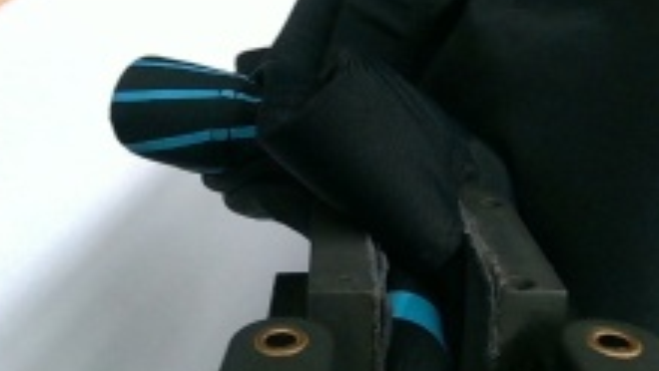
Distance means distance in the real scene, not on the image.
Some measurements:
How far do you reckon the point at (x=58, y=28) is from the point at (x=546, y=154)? About 13.4 inches, straight-line.
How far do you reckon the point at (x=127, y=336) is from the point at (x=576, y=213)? The distance is about 8.6 inches.
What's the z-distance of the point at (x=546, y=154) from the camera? Approximately 3.9 inches.
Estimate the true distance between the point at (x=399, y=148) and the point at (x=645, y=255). Around 1.5 inches.
